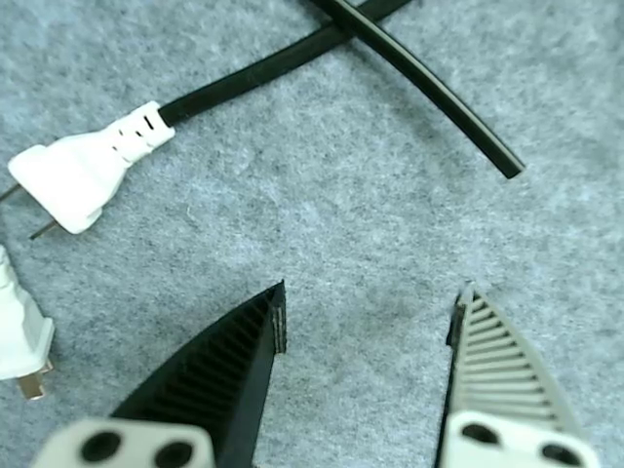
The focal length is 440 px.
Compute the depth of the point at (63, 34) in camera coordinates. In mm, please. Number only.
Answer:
102
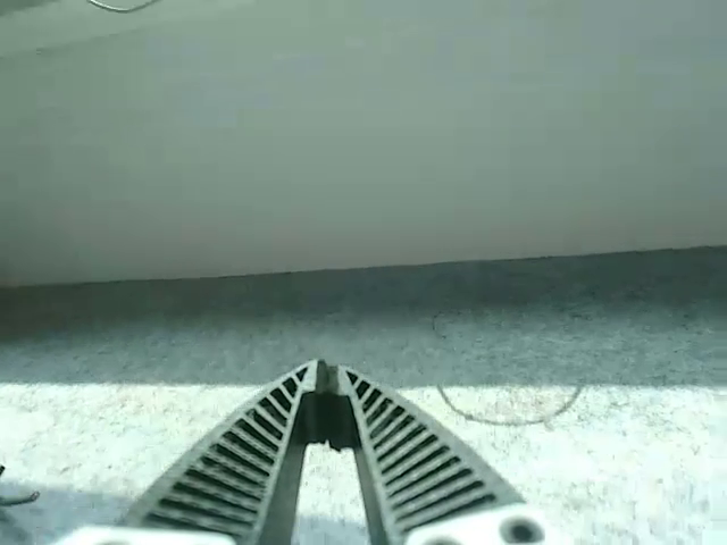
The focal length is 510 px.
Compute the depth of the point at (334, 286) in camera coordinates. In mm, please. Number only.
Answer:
478
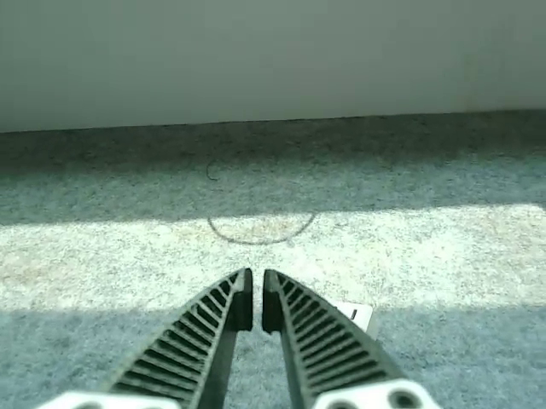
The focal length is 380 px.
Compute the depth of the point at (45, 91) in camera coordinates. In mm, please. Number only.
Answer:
438
